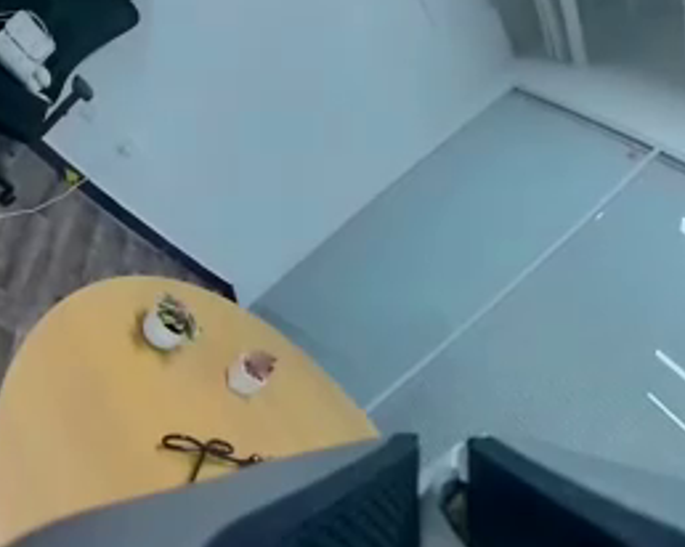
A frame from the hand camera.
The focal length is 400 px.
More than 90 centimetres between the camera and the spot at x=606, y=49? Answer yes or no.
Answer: Yes.
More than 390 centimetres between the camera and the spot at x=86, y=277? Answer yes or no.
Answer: No.
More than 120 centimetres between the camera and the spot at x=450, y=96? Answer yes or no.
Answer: Yes.
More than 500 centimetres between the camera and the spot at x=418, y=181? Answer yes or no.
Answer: No.
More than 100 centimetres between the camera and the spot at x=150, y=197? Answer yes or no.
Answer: Yes.
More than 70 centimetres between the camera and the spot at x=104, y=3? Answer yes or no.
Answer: Yes.
